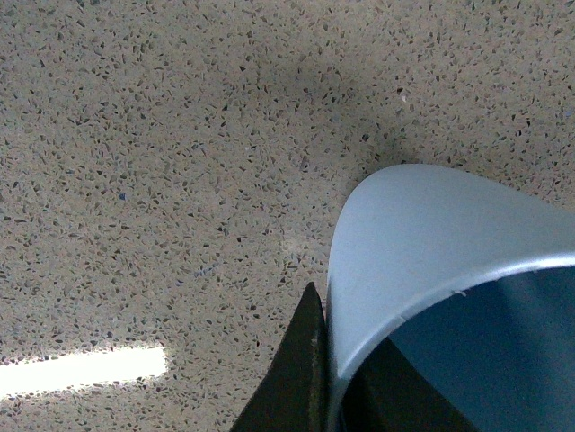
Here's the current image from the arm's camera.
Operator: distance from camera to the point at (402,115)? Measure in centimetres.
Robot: roughly 16.8 centimetres
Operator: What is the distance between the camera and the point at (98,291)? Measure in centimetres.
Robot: roughly 16.6 centimetres
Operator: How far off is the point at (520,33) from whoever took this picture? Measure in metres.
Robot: roughly 0.167 metres
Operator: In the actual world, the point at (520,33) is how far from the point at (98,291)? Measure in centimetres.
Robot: roughly 23.1 centimetres
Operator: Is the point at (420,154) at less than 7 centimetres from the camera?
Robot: no
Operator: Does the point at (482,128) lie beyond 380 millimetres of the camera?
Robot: no
